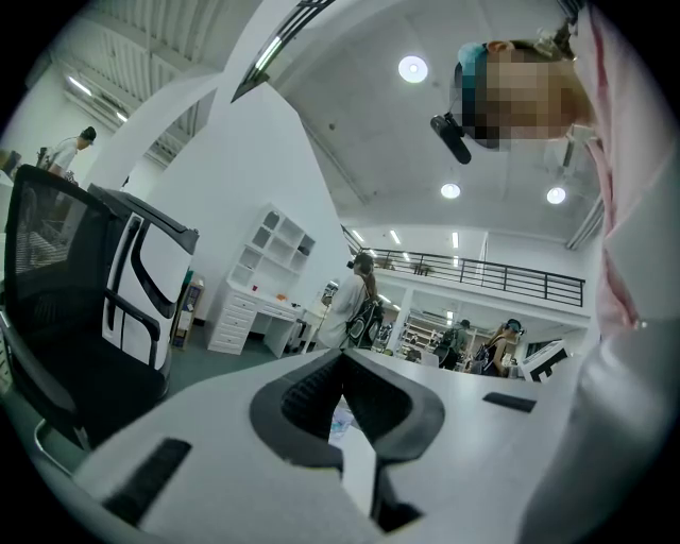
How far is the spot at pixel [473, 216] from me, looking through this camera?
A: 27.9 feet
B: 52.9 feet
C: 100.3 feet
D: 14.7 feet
D: 14.7 feet
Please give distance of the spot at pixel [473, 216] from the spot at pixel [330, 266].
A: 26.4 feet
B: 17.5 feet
B: 17.5 feet
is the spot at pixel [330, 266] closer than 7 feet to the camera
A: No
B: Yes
A: No
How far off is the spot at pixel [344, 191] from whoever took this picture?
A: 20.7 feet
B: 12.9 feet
A: 20.7 feet
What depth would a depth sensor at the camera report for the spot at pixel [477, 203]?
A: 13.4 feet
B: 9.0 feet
A: 13.4 feet
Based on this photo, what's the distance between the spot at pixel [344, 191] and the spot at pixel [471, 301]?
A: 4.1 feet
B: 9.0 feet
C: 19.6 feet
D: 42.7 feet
C: 19.6 feet
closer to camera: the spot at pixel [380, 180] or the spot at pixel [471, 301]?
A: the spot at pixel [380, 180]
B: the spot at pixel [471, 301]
B: the spot at pixel [471, 301]
